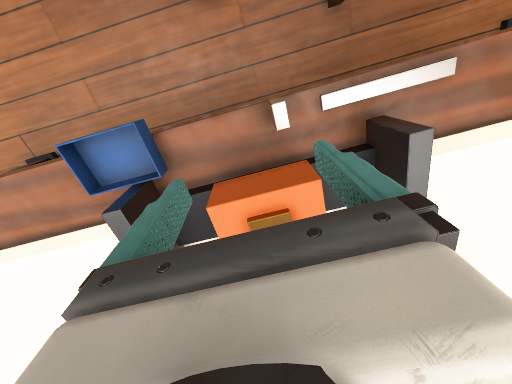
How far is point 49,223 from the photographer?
1.401 ft

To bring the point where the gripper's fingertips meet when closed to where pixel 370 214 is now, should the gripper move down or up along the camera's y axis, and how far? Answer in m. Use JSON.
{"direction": "down", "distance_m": 0.023}

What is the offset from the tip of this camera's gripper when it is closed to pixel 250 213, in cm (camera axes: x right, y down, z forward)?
(-0.2, 4.6, 12.0)

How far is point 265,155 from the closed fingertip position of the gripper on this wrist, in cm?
20.3

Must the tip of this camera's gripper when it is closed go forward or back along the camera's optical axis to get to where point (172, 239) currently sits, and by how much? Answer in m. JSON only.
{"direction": "back", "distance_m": 0.042}

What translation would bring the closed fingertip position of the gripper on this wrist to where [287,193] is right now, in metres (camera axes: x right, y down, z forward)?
(0.047, 0.018, 0.108)

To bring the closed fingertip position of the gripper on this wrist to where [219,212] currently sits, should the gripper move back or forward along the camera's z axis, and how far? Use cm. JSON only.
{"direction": "forward", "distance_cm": 11.7}

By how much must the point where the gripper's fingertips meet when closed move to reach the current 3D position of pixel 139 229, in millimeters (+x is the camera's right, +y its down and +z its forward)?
(-60, 37, -63)

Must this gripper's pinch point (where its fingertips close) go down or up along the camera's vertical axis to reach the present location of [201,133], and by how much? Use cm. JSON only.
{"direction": "up", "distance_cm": 8.1}

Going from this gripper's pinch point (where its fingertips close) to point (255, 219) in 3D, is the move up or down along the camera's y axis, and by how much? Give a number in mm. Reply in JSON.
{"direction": "down", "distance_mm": 53}

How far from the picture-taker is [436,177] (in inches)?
15.72

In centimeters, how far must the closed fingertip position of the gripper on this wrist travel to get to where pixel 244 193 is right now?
12.3

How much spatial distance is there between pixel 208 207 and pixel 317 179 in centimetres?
15.1

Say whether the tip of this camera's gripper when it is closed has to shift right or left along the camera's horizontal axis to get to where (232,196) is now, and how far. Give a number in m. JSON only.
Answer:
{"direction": "left", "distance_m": 0.028}

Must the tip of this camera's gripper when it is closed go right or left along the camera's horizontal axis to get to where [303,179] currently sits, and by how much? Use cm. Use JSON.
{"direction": "right", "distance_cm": 7.0}

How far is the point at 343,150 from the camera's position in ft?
1.228

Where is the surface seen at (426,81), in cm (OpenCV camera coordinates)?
(25.6, -16.6, 32.9)

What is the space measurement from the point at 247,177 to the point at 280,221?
9.7 centimetres

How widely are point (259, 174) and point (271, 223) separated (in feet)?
0.296

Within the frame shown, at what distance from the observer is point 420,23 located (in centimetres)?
94.0
